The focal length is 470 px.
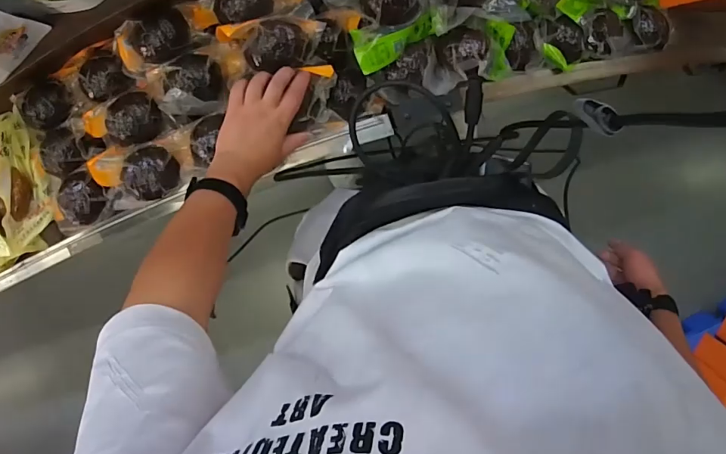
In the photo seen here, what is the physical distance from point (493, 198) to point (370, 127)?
13.48 inches

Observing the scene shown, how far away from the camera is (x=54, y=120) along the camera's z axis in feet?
1.82

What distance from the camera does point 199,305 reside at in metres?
0.35

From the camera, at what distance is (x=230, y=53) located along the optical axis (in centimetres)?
59.9

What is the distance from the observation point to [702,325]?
132.9 cm

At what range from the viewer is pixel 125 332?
0.29m

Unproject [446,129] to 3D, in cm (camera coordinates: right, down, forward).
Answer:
(12.1, -14.2, 66.0)

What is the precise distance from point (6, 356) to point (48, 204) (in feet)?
3.74

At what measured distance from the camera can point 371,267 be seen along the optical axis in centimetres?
33.7

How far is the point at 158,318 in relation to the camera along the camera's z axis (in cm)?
30.7

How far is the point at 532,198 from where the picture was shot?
1.202 ft

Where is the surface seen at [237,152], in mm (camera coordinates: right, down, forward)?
(-141, -88, 520)

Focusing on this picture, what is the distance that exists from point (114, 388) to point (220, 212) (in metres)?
0.22

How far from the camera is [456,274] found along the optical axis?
28.2cm

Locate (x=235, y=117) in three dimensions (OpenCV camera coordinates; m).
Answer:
(-0.150, -0.136, 0.540)
